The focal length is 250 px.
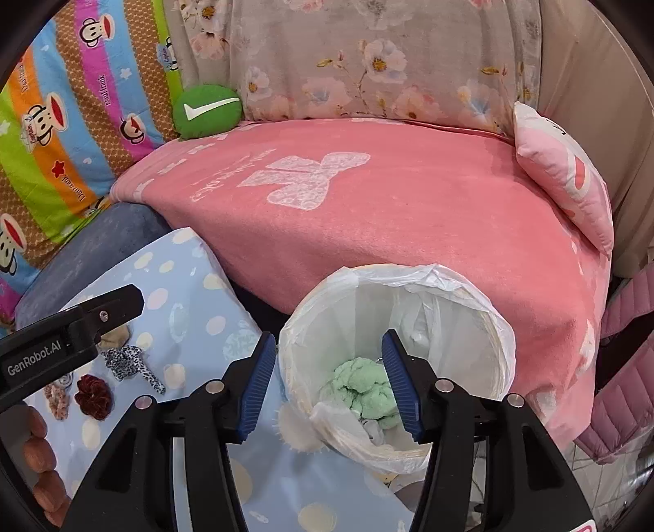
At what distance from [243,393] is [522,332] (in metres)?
0.361

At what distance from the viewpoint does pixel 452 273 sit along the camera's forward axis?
0.966ft

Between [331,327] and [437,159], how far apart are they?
46.1 centimetres

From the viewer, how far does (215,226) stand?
0.479 metres

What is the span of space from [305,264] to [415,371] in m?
0.341

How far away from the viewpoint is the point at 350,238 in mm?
355

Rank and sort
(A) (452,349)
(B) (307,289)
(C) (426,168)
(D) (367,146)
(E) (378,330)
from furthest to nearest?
(D) (367,146) → (C) (426,168) → (B) (307,289) → (E) (378,330) → (A) (452,349)

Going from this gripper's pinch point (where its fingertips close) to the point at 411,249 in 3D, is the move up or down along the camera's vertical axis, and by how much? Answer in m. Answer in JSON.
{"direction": "up", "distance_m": 0.071}

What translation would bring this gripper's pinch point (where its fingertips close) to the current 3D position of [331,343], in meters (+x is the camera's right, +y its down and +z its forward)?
(0.003, 0.066, 0.242)

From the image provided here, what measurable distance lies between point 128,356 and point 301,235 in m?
0.312

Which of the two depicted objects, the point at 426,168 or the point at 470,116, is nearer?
the point at 426,168

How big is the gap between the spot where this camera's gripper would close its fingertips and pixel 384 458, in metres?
0.128

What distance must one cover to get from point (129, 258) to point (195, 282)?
0.841 feet

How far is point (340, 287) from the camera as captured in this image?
314 mm

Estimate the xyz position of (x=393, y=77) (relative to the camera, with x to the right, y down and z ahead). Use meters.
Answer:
(0.221, -0.671, 0.647)

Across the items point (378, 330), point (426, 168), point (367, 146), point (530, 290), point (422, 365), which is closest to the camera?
point (422, 365)

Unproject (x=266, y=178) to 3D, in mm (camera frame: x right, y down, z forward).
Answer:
(-134, -208, 505)

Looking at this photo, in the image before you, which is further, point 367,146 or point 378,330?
point 367,146

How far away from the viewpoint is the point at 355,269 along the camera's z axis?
0.331 metres

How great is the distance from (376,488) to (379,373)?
0.224 meters

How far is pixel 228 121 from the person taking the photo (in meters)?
0.984

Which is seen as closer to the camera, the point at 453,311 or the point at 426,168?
the point at 453,311

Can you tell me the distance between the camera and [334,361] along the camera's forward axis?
409 millimetres

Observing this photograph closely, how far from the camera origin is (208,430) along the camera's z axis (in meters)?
0.058

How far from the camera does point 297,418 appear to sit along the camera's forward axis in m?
0.221

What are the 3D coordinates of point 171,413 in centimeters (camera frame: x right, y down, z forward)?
(-5.5, 4.8, 6.6)

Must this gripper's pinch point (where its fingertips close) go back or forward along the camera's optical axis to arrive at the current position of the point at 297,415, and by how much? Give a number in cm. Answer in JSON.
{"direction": "forward", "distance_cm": 9.4}
